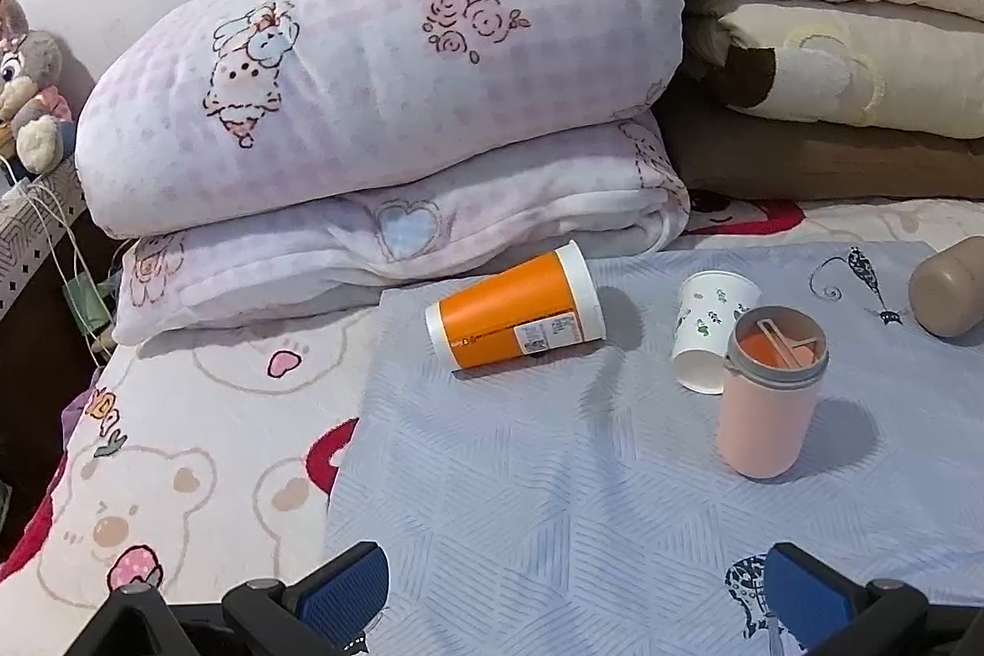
Query: Would shifting the orange cup at pixel (538,306) a little to the right in the picture bring it closer to the pink cup at pixel (779,352) there?
Result: Yes.
Query: Trimming the picture from its right side, which would disappear sooner: the pink cup at pixel (779,352) or the orange cup at pixel (538,306)?
Result: The pink cup.
